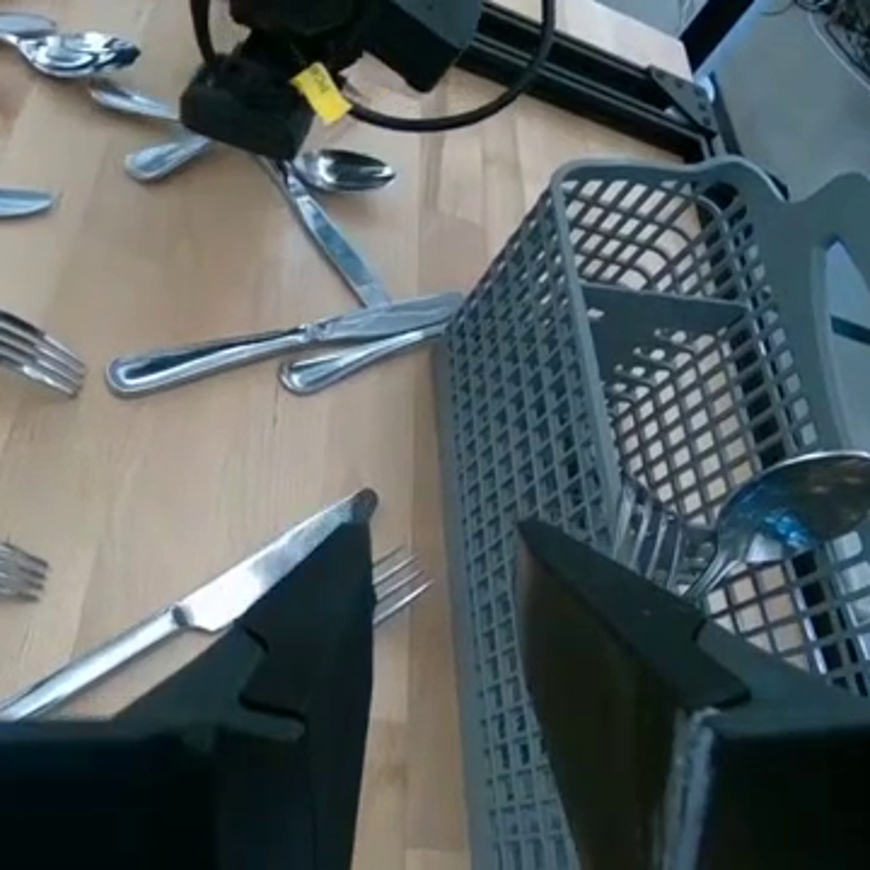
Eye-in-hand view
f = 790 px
Operator: Would the hand remain short of the knife at column 216, row 602 following a 100 millimetres forward move along its axis? Answer in JSON.
Robot: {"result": true}
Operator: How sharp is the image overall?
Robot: Slightly soft and blurry
Operator: Figure out the distance from the fingertips to the spoon at column 798, row 494. [millimetres] Answer in JSON.
Robot: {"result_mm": 204}
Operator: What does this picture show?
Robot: Black gripper jaws are above a light wooden surface scattered with metal forks, knives and spoons, beside a grey plastic cutlery basket that already holds a few utensils.
Operator: what's the in-plane offset to the knife at column 216, row 602 from the tool tip's line
[millimetres] Answer in JSON. Use signs: + is right and down.
Robot: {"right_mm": -71, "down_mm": 126}
